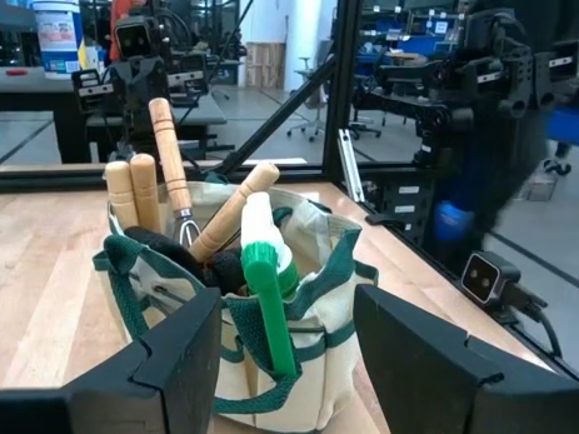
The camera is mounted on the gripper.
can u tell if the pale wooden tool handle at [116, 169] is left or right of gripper left
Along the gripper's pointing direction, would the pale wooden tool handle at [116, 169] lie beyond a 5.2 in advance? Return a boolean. true
